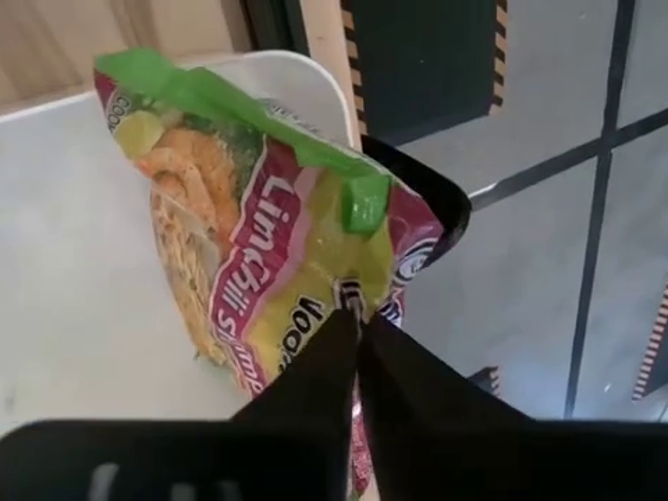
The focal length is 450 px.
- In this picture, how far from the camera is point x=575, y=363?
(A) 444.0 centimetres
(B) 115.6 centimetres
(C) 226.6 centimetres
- C
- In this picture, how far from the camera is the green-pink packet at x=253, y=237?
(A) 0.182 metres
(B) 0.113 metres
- B
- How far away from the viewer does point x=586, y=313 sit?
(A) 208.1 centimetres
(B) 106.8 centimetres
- A
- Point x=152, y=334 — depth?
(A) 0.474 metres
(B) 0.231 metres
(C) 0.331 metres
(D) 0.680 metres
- B
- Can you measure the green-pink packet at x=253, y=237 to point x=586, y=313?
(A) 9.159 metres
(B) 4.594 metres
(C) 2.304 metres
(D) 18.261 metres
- C
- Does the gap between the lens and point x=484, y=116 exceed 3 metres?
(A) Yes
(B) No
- B
